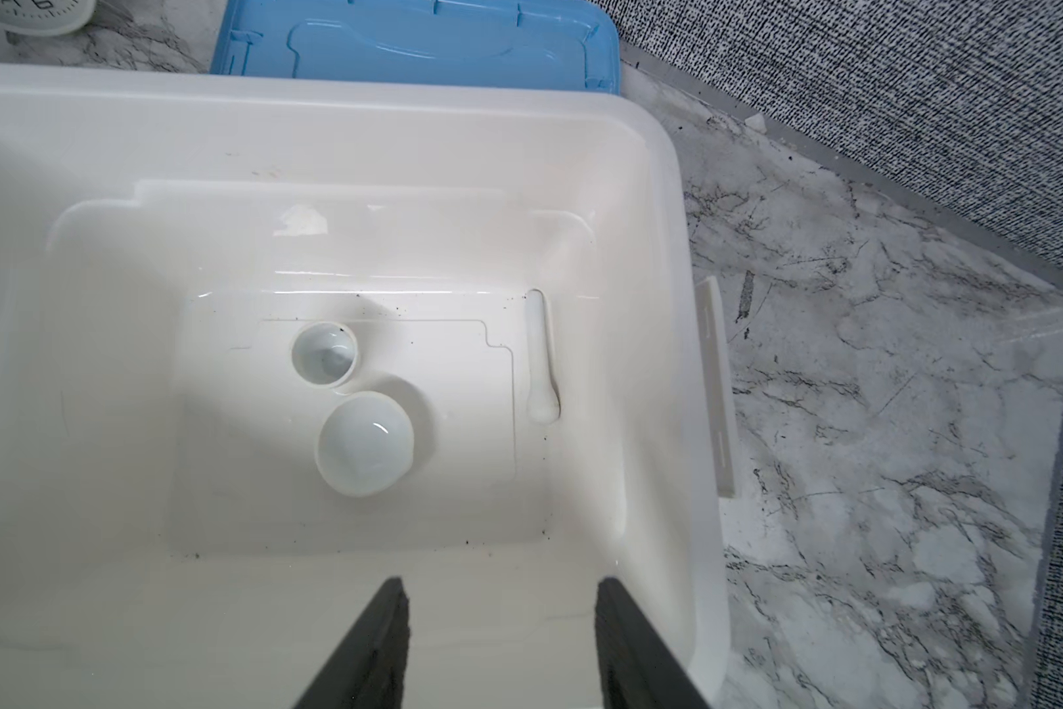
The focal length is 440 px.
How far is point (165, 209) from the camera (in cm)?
24.3
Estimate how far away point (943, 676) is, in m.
0.327
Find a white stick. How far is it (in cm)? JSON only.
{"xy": [542, 399], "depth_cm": 33.5}
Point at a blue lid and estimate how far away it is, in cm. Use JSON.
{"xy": [380, 27], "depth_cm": 38.8}
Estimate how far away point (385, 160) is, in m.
0.215
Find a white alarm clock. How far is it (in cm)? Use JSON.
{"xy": [34, 8], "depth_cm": 33.9}
